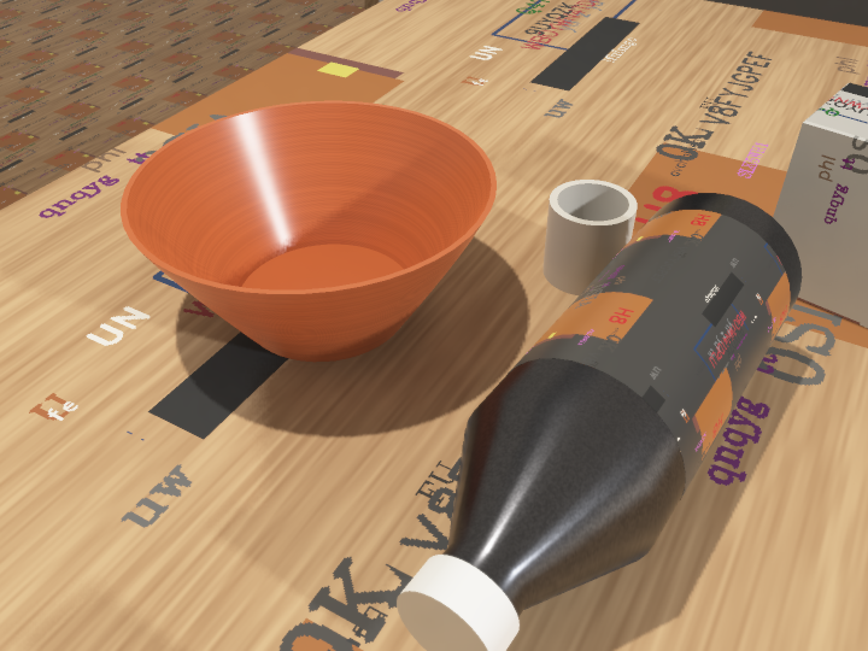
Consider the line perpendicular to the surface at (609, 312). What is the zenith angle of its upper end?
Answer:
17 degrees
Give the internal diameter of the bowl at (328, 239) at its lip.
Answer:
0.142 metres
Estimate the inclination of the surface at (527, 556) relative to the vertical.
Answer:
45 degrees
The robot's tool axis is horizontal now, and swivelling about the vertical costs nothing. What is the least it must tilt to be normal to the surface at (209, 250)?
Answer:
31 degrees
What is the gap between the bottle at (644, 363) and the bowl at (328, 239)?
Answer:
0.043 metres
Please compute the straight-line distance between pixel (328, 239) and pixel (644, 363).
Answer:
0.193 metres
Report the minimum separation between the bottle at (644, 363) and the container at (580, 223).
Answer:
0.010 metres
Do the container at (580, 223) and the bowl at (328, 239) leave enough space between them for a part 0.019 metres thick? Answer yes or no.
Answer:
yes
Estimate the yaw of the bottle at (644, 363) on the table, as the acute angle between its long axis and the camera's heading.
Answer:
36 degrees
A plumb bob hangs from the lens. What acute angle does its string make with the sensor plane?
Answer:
40 degrees
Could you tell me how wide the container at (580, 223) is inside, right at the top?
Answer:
0.031 metres
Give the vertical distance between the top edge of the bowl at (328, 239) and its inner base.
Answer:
0.057 metres
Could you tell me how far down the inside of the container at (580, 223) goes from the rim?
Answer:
0.035 metres
